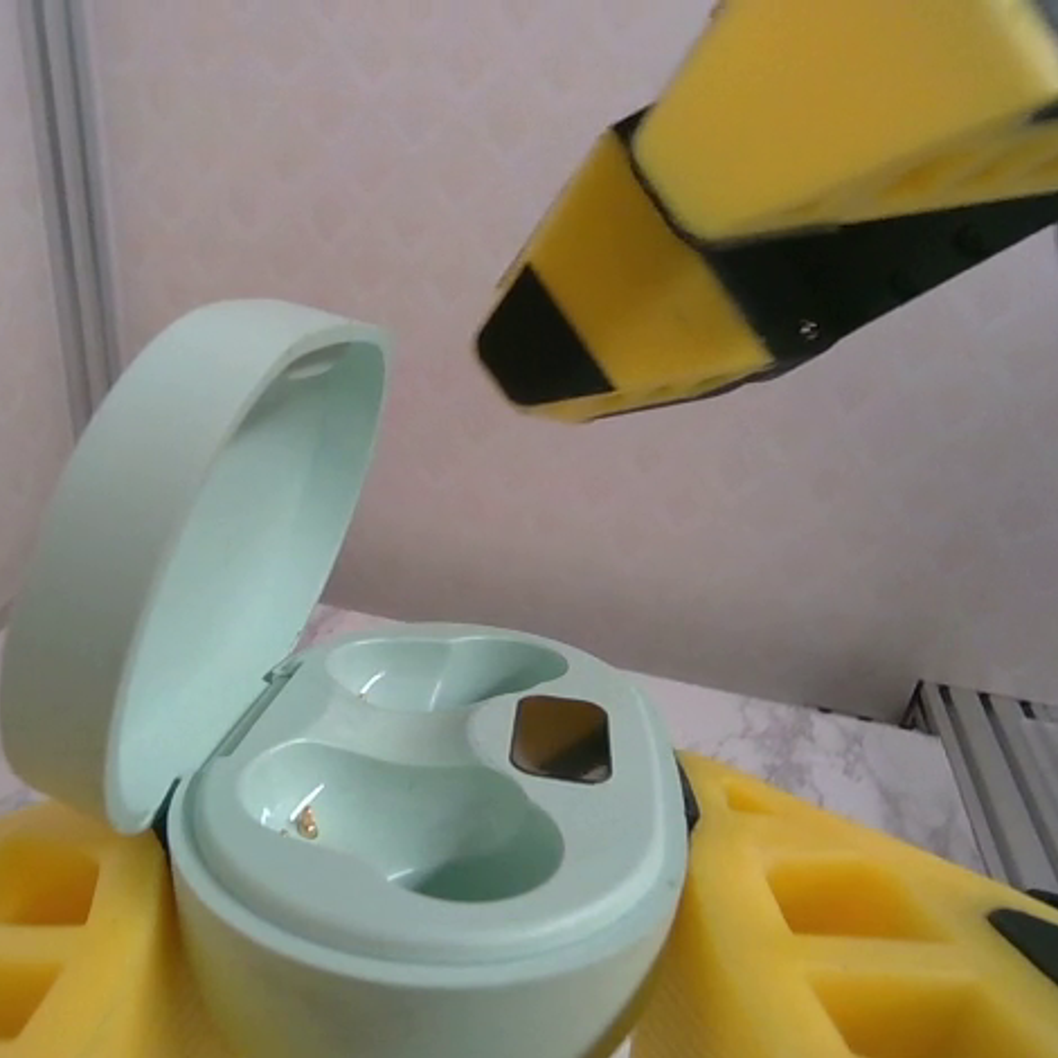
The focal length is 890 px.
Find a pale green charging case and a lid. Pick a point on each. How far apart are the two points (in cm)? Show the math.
Pale green charging case: pixel (354, 811), depth ≈ 8.2 cm
Lid: pixel (259, 370), depth ≈ 7.0 cm
Difference in the image plane ≈ 3.9 cm
Depth difference = 8.2 - 7.0 = 1.2 cm
Total distance = sqrt(difference in the image plane^2 + depth difference^2) = sqrt(3.9^2 + 1.2^2) = 4.1 cm
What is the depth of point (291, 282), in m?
0.711
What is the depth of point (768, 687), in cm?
74.8
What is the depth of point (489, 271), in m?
0.662
